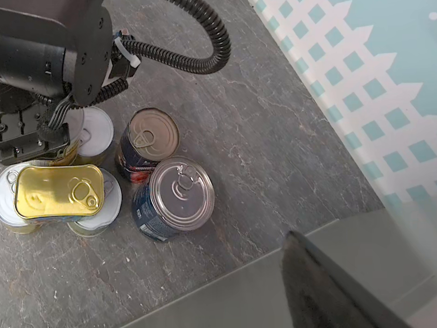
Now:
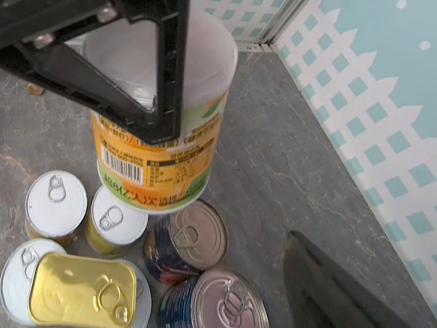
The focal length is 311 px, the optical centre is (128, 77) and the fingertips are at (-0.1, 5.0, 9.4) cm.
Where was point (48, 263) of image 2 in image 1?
[26, 175]
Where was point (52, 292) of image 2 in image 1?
[33, 195]
